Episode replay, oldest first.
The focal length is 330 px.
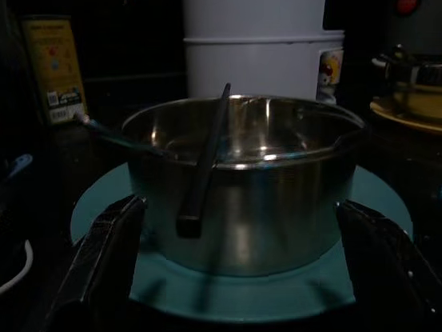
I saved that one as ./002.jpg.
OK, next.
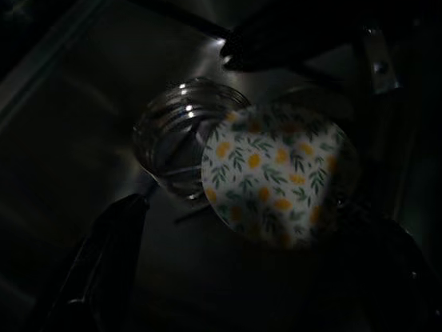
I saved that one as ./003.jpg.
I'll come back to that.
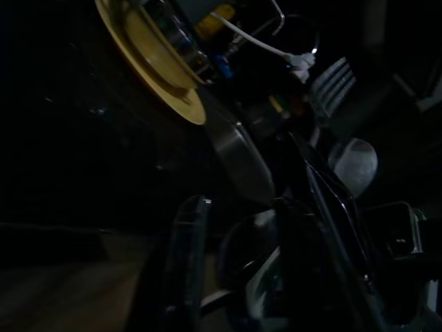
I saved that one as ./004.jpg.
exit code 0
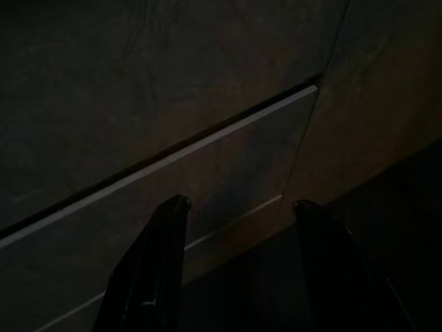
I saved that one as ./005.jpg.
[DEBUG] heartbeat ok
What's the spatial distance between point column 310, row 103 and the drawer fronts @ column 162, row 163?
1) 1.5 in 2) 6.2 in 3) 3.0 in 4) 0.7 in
2)
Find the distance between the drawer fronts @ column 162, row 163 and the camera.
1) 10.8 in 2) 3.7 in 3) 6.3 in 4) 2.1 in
1)
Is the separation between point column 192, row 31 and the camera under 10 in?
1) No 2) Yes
2)
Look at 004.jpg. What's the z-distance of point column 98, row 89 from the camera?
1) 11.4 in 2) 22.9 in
1)
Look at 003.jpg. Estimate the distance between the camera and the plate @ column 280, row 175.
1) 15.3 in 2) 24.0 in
1)
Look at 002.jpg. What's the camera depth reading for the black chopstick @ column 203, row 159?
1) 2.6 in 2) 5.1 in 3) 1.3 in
2)
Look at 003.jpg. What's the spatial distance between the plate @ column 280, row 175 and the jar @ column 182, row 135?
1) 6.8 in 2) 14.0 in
1)
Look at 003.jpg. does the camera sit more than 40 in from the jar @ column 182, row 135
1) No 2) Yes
1)
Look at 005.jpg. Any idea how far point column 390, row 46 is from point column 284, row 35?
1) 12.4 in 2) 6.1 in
2)
